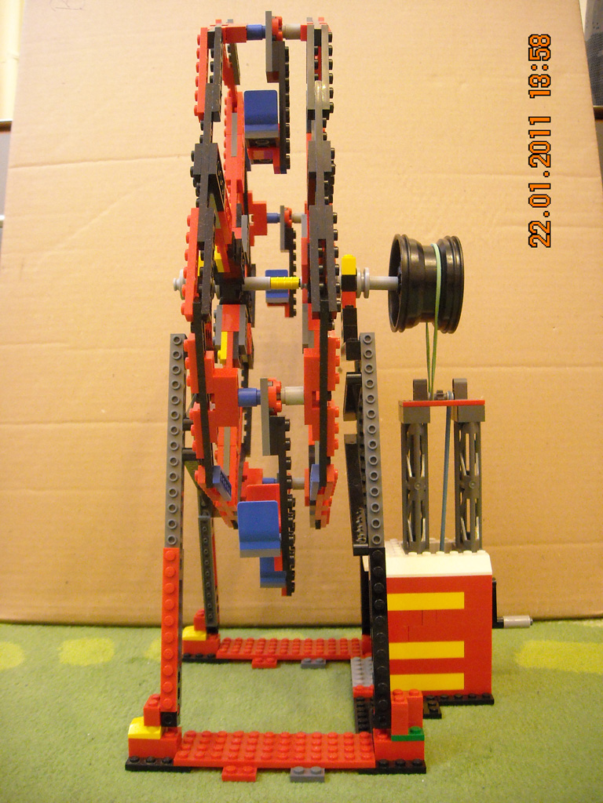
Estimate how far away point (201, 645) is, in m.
0.546
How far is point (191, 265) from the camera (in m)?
0.341
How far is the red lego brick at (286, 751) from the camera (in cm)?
40.3
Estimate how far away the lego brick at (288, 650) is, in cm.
55.0
